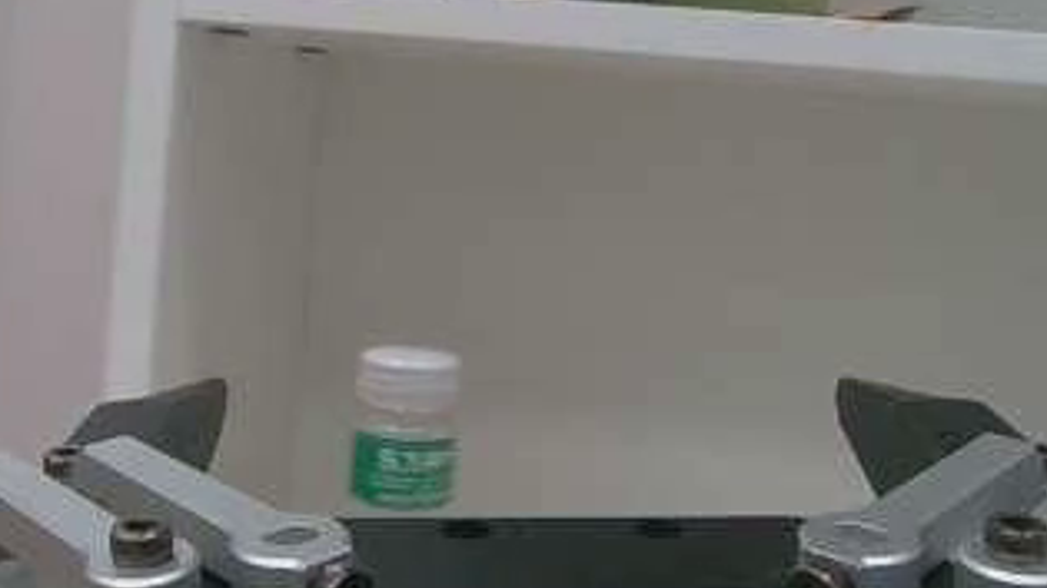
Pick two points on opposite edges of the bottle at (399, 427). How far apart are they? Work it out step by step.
Real span ≈ 3.7 cm
Endpoints: (358, 426), (455, 430)
Apparent span = sqrt((455 - 358)^2 + (430 - 426)^2) = 97 px
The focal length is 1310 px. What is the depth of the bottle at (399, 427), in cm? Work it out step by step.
Distance = focal length * real span / apparent span = 1310 * 3.7 / 97 = 50.0 cm
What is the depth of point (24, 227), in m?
0.77
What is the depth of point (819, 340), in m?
0.70
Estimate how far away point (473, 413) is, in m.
0.72
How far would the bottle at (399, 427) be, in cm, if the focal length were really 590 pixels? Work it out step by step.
Distance = focal length * real span / apparent span = 590 * 3.7 / 97 = 22.5 cm
